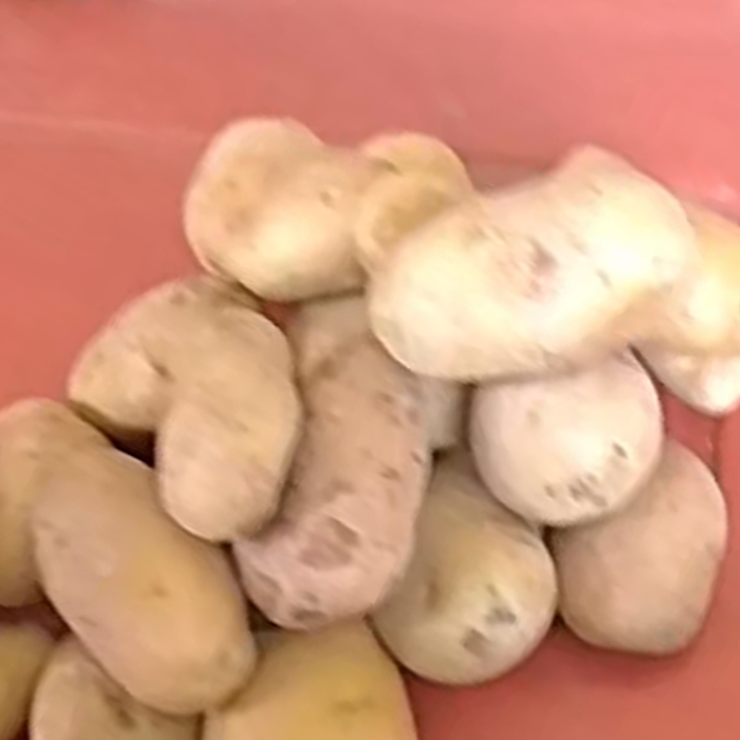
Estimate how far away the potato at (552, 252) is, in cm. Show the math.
Opposite edges: (379, 341), (686, 211)
Real size ≈ 9.9 cm
Size in pixels = √((686 - 379)² + (341 - 211)²) = 333 px
Focal length ≈ 1300 px
Distance = focal length · real size / size in pixels = 1300 · 9.9 / 333 = 38.6 cm
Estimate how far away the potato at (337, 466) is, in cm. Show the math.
Opposite edges: (379, 345), (271, 624)
Real size ≈ 9.3 cm
Size in pixels = √((379 - 271)² + (624 - 345)²) = 299 px
Distance = focal length · real size / size in pixels = 1300 · 9.3 / 299 = 40.4 cm
